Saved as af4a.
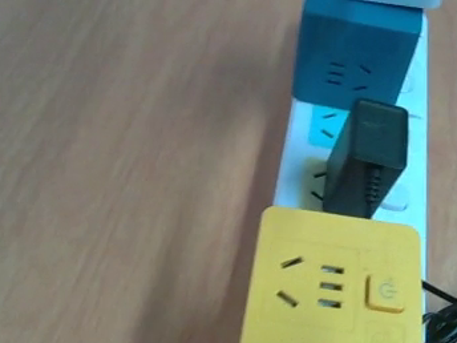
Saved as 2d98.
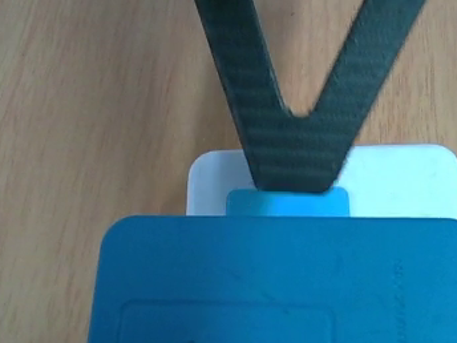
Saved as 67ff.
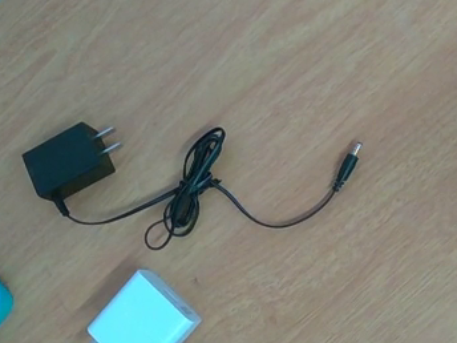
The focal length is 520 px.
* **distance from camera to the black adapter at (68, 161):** 36 cm
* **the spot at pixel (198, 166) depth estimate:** 35 cm
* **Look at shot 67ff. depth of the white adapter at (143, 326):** 32 cm
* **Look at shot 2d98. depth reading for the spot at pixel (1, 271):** 18 cm
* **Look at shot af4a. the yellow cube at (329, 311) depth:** 17 cm
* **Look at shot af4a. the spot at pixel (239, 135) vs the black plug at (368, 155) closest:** the black plug at (368, 155)
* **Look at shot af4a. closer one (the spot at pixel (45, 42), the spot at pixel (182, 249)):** the spot at pixel (182, 249)
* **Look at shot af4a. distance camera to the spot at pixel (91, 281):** 27 cm
